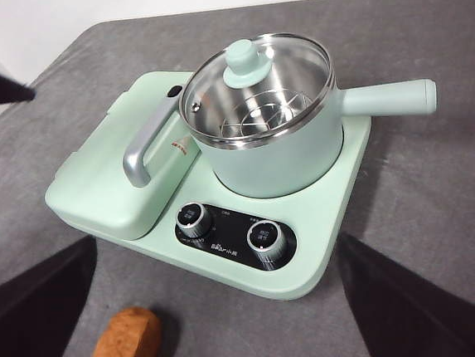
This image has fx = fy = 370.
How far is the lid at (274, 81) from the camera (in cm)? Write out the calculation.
Real size ~ 15.3 cm
Edges: (185, 122), (328, 57)
Size in pixels = sqrt((328 - 185)**2 + (122 - 57)**2) = 157 px
Depth = focal length * real size / size in pixels = 370 * 15.3 / 157 = 36.1 cm
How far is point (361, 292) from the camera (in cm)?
10.5
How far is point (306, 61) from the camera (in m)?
0.379
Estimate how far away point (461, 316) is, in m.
0.074
